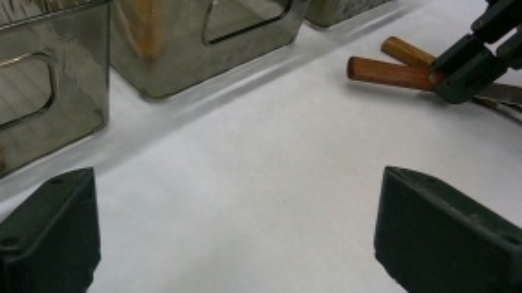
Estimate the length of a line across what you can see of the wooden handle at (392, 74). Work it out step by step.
Real size ≈ 6.9 cm
Endpoints: (349, 67), (440, 82)
Size in pixels = √((440 − 349)² + (82 − 67)²) = 92 px
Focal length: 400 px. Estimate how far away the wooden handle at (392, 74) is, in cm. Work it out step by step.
Depth = focal length × real size / size in pixels = 400 × 6.9 / 92 = 30.0 cm
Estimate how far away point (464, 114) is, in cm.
29.8
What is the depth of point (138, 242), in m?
0.180
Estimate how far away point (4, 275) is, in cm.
6.3
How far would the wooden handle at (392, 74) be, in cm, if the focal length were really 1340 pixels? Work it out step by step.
Depth = focal length × real size / size in pixels = 1340 × 6.9 / 92 = 100.5 cm
